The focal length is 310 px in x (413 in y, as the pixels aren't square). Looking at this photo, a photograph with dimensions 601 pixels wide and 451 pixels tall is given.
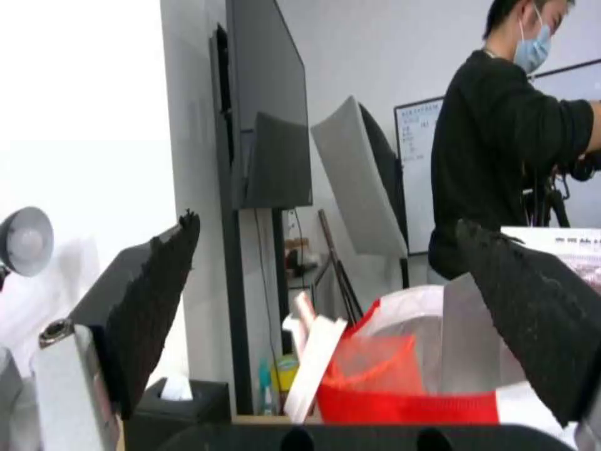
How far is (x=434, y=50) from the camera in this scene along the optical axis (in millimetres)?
2680

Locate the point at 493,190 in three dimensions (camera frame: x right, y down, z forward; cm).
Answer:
(61.4, -8.0, 96.8)

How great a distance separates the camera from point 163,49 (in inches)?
31.46

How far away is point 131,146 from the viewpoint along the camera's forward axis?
0.830m

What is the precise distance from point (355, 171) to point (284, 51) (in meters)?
0.638

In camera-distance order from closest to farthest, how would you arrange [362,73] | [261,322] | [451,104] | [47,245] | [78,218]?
[47,245] < [78,218] < [451,104] < [261,322] < [362,73]

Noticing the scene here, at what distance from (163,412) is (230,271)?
0.352 meters

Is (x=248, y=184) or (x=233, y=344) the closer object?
(x=248, y=184)

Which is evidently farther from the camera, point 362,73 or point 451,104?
point 362,73

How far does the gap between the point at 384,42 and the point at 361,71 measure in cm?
27.5

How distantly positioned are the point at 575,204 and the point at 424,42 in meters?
1.531

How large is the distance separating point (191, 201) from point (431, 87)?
2490 mm

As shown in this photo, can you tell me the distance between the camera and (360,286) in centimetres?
293.0

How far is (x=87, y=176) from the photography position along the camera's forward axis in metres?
0.865

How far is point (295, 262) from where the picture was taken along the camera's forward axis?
2.054 metres

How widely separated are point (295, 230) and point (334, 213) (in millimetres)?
414

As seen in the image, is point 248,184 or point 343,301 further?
point 343,301

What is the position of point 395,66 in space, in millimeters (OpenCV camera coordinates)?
(861, -1080, 2768)

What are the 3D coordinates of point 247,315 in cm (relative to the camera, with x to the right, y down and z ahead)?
(-18.7, 23.7, 105.2)

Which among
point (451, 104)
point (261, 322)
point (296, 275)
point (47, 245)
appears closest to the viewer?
point (47, 245)

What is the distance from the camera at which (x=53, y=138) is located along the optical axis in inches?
34.98

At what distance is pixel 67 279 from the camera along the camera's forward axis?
0.889 metres

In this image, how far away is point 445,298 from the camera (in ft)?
1.288
